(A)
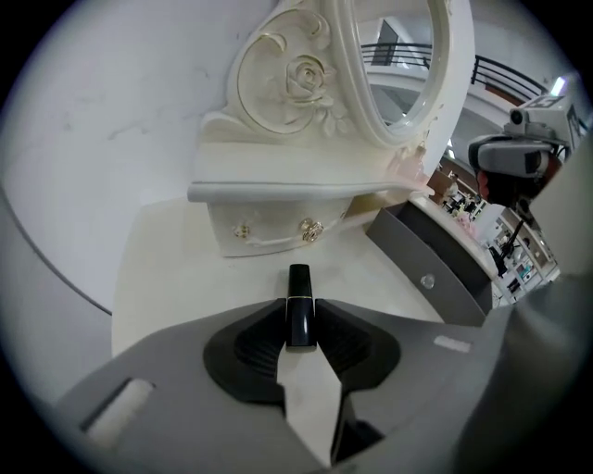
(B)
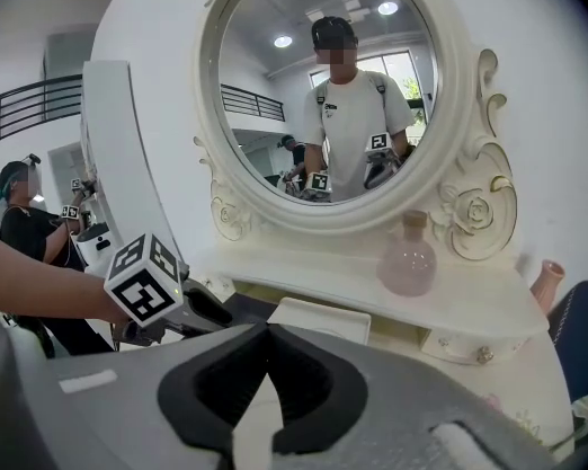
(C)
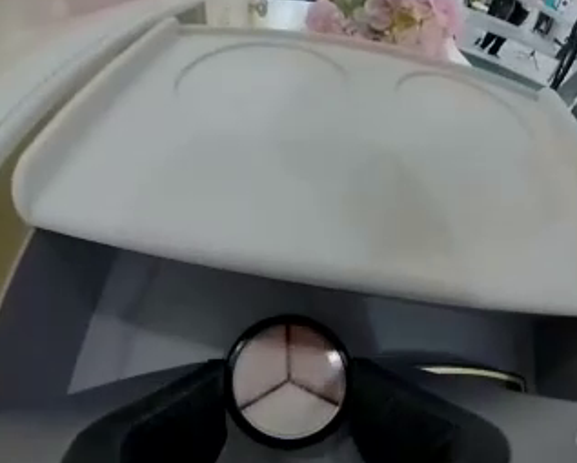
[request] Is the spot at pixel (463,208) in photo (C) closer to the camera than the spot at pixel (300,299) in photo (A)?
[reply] Yes.
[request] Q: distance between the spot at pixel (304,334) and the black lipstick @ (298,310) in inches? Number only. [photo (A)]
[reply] 0.8
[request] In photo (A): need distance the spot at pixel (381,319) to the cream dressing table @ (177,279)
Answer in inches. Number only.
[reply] 6.7
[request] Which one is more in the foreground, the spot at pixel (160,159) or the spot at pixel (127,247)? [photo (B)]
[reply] spot at pixel (127,247)
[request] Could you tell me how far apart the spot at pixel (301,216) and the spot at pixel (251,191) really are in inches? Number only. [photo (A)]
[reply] 2.4
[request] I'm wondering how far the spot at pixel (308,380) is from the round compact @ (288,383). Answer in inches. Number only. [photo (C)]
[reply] 0.3
